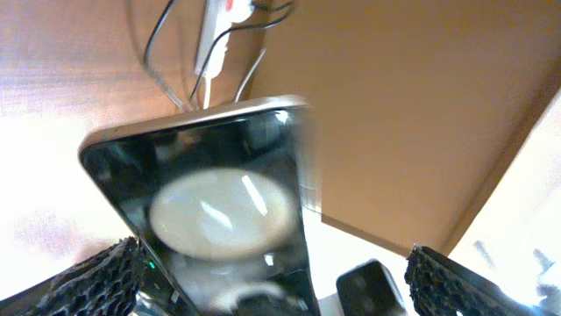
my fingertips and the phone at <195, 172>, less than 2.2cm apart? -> No.
